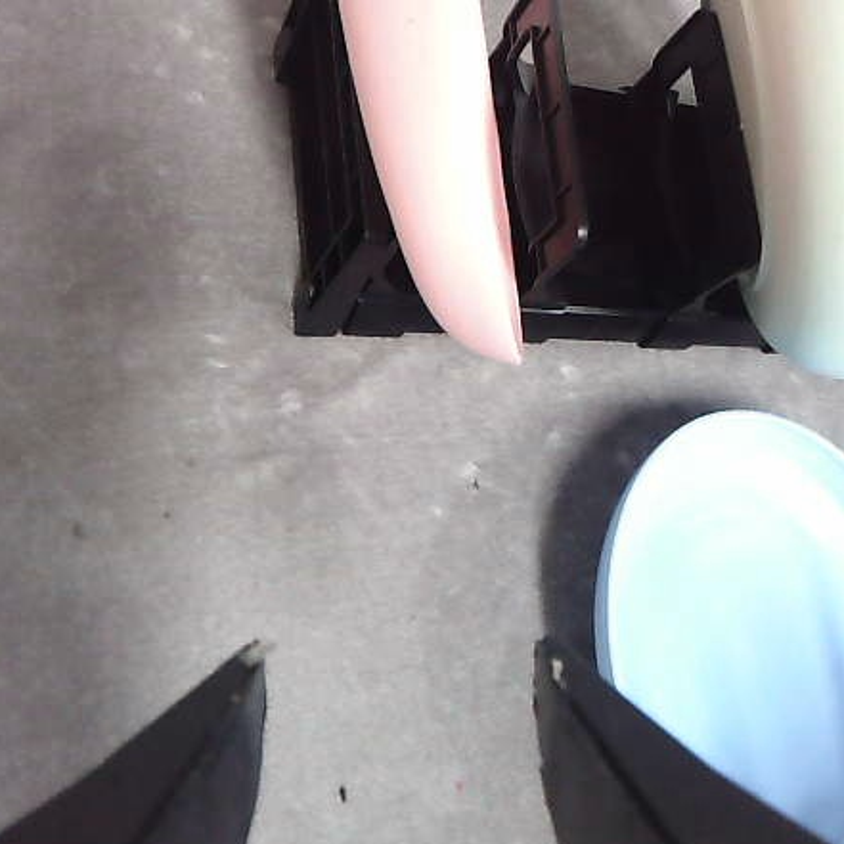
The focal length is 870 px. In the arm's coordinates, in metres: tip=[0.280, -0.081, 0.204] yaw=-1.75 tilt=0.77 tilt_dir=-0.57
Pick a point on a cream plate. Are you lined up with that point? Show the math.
Cream plate: pixel (820, 175)
Where the gripper would land if lowered vertically: (215, 728)
Gap right in the picture ~ 0.146 m
Gap up in the picture ~ 0.150 m
Picture right, in the arm's axes = (cos(yaw), sin(yaw)) = (cos(-1.75), sin(-1.75)) = (-0.178, -0.984)
Picture up, in the arm's axes = (-sin(yaw), cos(yaw)) = (0.984, -0.178)
Move = gap right * picture right + gap up * picture up = 0.146 * (-0.178, -0.984) + 0.150 * (0.984, -0.178) = (0.122, -0.170) m
New position = tip + move = (0.280, -0.081) + (0.122, -0.170) = (0.402, -0.251) m
Length of the move = sqrt(0.122**2 + (-0.170)**2) = 0.209 m
Lined up (within 0.02 m)? 0.209 >= 0.02, so no
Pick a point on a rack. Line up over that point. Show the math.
Rack: pixel (619, 211)
Where the gripper would land if lowered vertically: (215, 728)
Gap right in the picture ~ 0.157 m
Gap up in the picture ~ 0.215 m
Picture right, in the arm's axes = (cos(yaw), sin(yaw)) = (cos(-1.75), sin(-1.75)) = (-0.178, -0.984)
Picture up, in the arm's axes = (-sin(yaw), cos(yaw)) = (0.984, -0.178)
Move = gap right * picture right + gap up * picture up = 0.157 * (-0.178, -0.984) + 0.215 * (0.984, -0.178) = (0.184, -0.193) m
New position = tip + move = (0.280, -0.081) + (0.184, -0.193) = (0.464, -0.274) m
Length of the move = sqrt(0.184**2 + (-0.193)**2) = 0.267 m
Lined up to begin with (within 0.02 m)? 0.267 >= 0.02, so no
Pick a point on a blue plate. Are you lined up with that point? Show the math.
Blue plate: pixel (779, 632)
Where the gripper would land if lowered vertically: (215, 728)
Gap right in the picture ~ 0.239 m
Gap up in the picture ~ 0.041 m
Picture right, in the arm's axes = (cos(yaw), sin(yaw)) = (cos(-1.75), sin(-1.75)) = (-0.178, -0.984)
Picture up, in the arm's axes = (-sin(yaw), cos(yaw)) = (0.984, -0.178)
Move = gap right * picture right + gap up * picture up = 0.239 * (-0.178, -0.984) + 0.041 * (0.984, -0.178) = (-0.002, -0.242) m
New position = tip + move = (0.280, -0.081) + (-0.002, -0.242) = (0.278, -0.323) m
Length of the move = sqrt((-0.002)**2 + (-0.242)**2) = 0.242 m
Lined up (within 0.02 m)? 0.242 >= 0.02, so no
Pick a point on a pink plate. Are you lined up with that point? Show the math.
Pink plate: pixel (439, 154)
Where the gripper would land if lowered vertically: (215, 728)
Gap right in the picture ~ 0.027 m
Gap up in the picture ~ 0.131 m
Picture right, in the arm's axes = (cos(yaw), sin(yaw)) = (cos(-1.75), sin(-1.75)) = (-0.178, -0.984)
Picture up, in the arm's axes = (-sin(yaw), cos(yaw)) = (0.984, -0.178)
Move = gap right * picture right + gap up * picture up = 0.027 * (-0.178, -0.984) + 0.131 * (0.984, -0.178) = (0.124, -0.050) m
New position = tip + move = (0.280, -0.081) + (0.124, -0.050) = (0.404, -0.131) m
Length of the move = sqrt(0.124**2 + (-0.050)**2) = 0.134 m
Lined up (within 0.02 m)? 0.134 >= 0.02, so no
